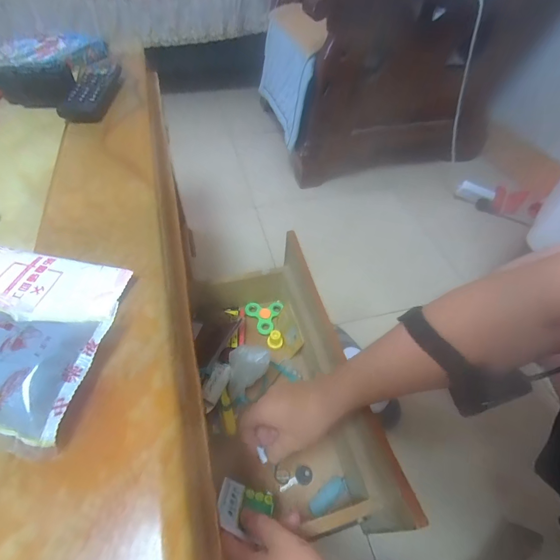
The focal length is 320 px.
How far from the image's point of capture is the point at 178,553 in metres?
0.149

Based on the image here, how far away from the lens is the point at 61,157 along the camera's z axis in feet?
1.125

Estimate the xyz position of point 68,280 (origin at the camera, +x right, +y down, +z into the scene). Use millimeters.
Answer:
(-152, 1, 231)

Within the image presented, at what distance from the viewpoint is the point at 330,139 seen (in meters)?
1.019

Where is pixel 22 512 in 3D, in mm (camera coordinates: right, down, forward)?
(-123, 111, 153)

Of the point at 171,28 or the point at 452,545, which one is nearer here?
the point at 452,545

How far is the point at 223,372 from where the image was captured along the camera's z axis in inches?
18.48

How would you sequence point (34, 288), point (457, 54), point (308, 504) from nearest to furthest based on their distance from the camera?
point (34, 288)
point (308, 504)
point (457, 54)

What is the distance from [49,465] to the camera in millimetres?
166

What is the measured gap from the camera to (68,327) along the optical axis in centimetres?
19.6

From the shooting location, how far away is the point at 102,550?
14.7cm

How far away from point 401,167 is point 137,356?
1255 mm

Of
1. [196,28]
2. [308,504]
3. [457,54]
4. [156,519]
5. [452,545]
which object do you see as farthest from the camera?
[196,28]

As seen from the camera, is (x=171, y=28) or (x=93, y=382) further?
(x=171, y=28)

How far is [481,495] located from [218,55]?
1653 millimetres

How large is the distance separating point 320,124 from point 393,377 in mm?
886

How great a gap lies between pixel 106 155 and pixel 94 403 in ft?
0.912

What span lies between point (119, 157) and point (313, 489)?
0.471 meters

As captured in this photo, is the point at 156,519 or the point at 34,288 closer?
the point at 156,519

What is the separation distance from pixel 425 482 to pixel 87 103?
0.795 meters

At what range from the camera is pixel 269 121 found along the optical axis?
4.618 ft

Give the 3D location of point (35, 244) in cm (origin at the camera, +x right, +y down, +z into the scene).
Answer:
(-20.4, -3.0, 26.8)

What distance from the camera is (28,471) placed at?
164 millimetres
